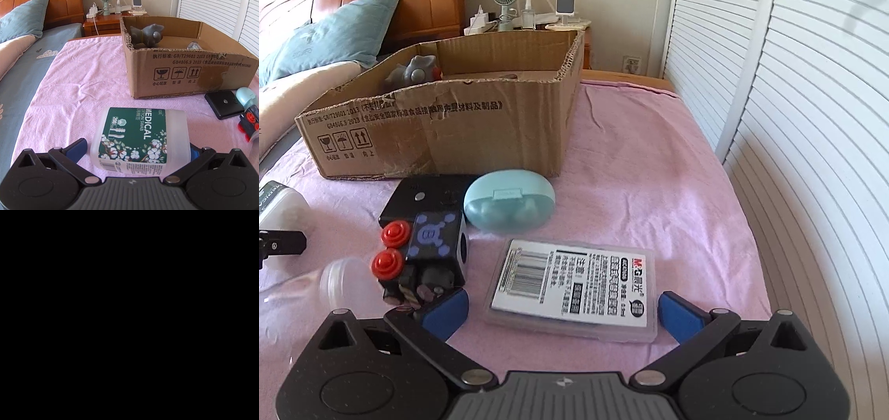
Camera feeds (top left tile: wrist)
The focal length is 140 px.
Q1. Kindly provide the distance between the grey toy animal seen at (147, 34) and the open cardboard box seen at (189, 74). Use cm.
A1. About 14.1 centimetres.

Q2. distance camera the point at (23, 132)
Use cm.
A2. About 15.7 centimetres.

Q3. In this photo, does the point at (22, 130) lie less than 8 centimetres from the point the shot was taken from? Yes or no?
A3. No.

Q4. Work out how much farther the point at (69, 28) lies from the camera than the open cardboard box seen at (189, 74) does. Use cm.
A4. About 57.0 centimetres.

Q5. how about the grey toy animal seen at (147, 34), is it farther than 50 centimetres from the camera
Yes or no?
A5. No.

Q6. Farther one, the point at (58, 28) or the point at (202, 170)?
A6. The point at (58, 28).

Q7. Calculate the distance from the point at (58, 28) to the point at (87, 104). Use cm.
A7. About 91.9 centimetres.

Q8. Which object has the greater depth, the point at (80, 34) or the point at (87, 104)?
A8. The point at (80, 34).

